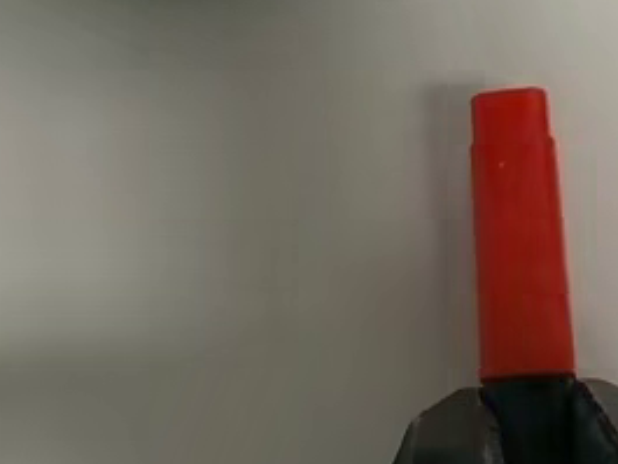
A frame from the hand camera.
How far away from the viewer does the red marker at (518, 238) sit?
Approx. 4.0 in.

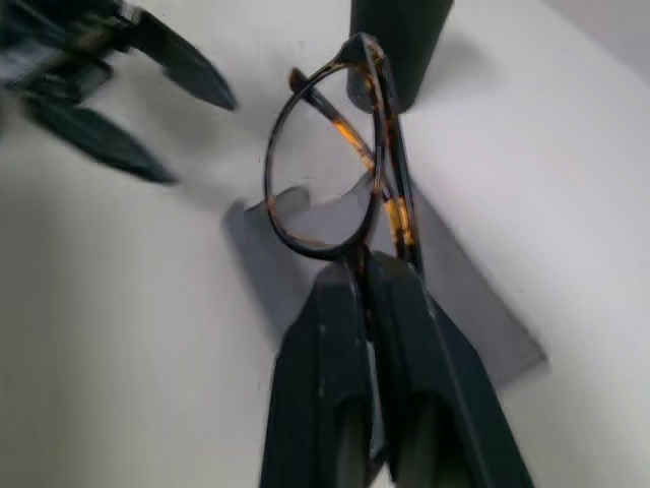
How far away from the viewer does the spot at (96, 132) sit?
Approx. 7.0 in.

